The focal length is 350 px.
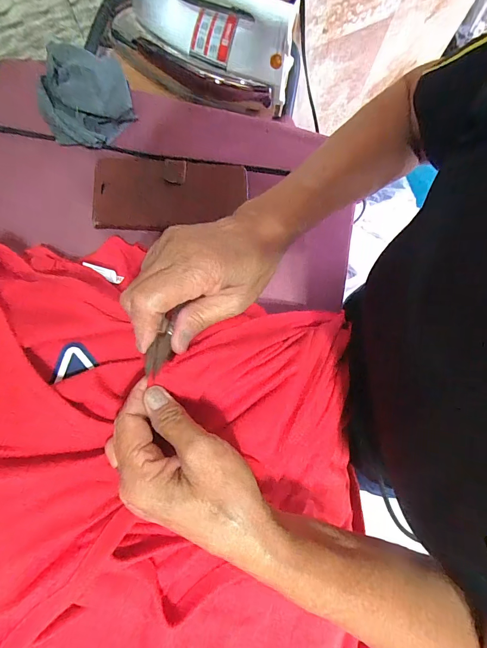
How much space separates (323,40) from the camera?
54.2 cm

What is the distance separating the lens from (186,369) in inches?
9.77

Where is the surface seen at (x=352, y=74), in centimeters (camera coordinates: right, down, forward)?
(20.4, -46.9, 65.2)

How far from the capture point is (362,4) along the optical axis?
0.517 metres

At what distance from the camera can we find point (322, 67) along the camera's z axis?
598 mm

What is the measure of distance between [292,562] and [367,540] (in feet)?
0.323

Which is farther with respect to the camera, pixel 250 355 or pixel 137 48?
pixel 137 48

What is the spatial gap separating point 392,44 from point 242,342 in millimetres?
693

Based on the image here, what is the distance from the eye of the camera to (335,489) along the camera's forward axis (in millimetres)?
339

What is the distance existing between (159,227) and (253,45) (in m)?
0.248

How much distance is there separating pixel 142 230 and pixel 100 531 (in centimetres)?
29.8

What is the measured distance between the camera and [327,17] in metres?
0.503

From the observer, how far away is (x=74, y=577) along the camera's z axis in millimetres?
224

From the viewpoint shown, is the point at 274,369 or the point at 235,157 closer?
the point at 274,369

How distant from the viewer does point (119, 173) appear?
0.390m

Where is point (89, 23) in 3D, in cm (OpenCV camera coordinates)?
(-22.4, -43.8, 50.5)

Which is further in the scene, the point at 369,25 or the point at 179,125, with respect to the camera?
the point at 369,25

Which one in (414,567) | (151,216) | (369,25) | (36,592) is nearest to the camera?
(36,592)

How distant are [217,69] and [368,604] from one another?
554mm

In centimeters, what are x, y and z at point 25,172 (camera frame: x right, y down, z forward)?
(-25.1, -17.5, 40.1)

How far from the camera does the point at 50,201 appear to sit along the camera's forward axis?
1.321 ft

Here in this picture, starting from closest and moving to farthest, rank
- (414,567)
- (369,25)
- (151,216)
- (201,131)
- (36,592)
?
(36,592), (414,567), (151,216), (201,131), (369,25)

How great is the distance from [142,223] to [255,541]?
13.03 inches
